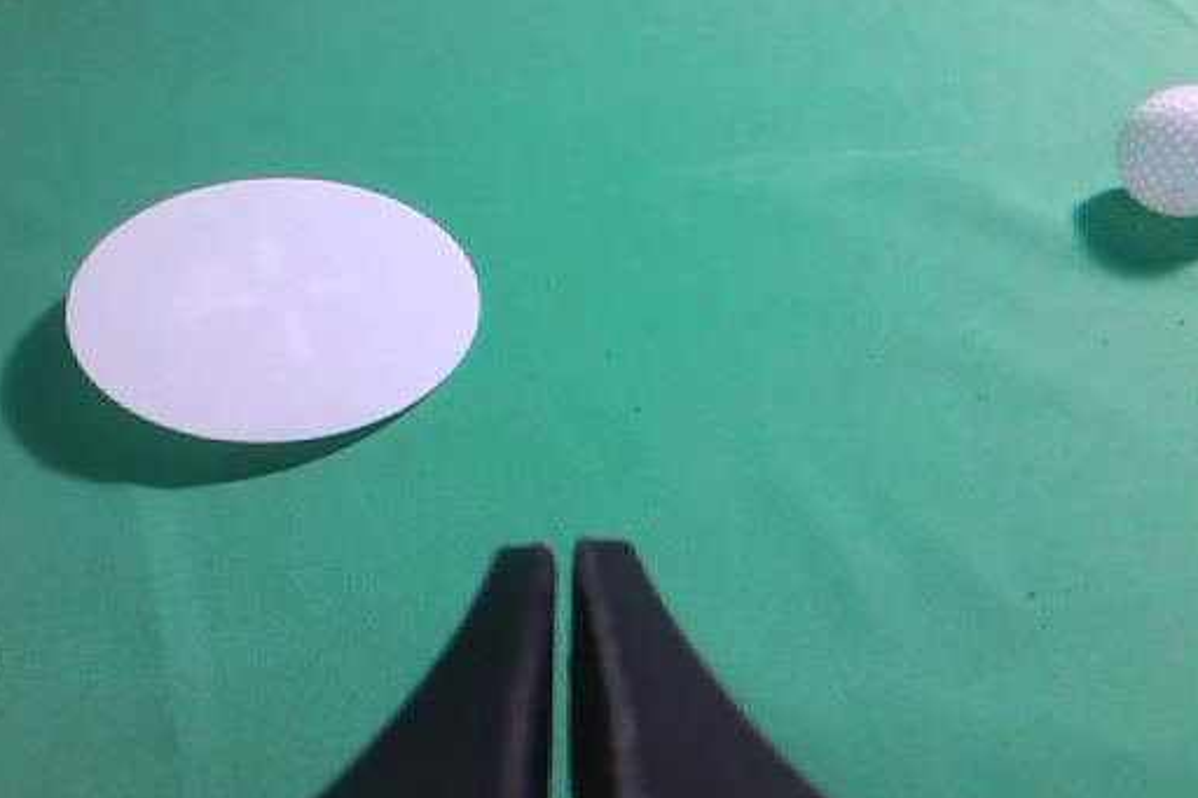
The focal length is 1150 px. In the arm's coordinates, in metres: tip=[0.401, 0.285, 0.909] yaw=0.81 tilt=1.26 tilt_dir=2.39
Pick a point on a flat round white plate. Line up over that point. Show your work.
Flat round white plate: at (274, 310)
Going straight down, the gripper lands: below the image
Offset right in the image ≈ -0.089 m
Offset up in the image ≈ 0.195 m
Image right, in the arm's axes = (cos(yaw), sin(yaw)) = (cos(0.81), sin(0.81)) = (0.689, 0.724)
Image up, in the arm's axes = (-sin(yaw), cos(yaw)) = (-0.724, 0.689)
Move = offset right × image right + offset up × image up = -0.089 × (0.689, 0.724) + 0.195 × (-0.724, 0.689) = (-0.203, 0.070) m
New position = tip + move = (0.401, 0.285) + (-0.203, 0.070) = (0.198, 0.355) m
Length of the move = √((-0.203)² + 0.070²) = 0.215 m
Already lined up (within 0.02 m)? 0.215 ≥ 0.02, so no
